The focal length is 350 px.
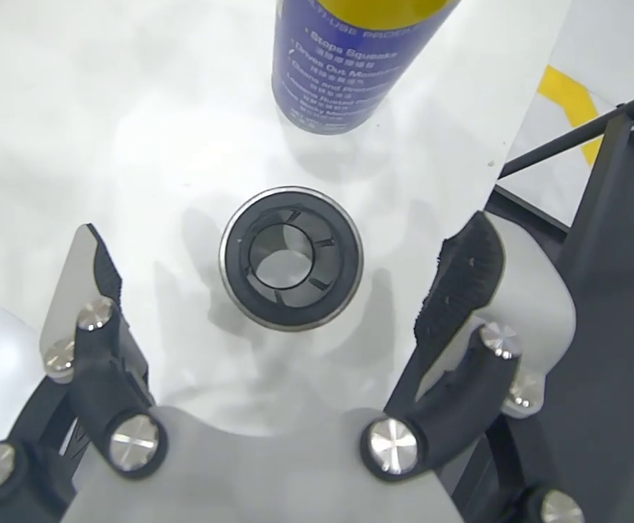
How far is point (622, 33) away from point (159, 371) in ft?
4.92

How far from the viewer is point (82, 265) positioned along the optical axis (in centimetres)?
9.2

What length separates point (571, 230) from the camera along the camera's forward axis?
0.45 metres

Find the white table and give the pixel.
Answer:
(46, 59)

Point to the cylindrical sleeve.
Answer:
(292, 272)

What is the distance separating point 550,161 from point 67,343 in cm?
108.3

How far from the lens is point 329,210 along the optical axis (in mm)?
122

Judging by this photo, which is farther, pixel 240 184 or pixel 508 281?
pixel 240 184

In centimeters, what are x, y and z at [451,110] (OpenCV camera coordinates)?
(8.0, -9.0, 20.6)

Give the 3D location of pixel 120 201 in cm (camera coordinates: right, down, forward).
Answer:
(-11.1, -3.2, 17.8)

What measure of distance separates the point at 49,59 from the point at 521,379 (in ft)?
0.87

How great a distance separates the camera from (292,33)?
0.12 m

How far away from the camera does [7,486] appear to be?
6.1 centimetres

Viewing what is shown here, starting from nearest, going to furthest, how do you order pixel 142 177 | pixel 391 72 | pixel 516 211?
pixel 391 72 < pixel 142 177 < pixel 516 211

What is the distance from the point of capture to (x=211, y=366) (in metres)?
0.19

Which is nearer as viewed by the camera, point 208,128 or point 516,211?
point 208,128

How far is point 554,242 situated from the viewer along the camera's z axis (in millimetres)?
833

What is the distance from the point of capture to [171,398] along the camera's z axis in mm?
184

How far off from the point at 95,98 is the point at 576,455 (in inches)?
23.64
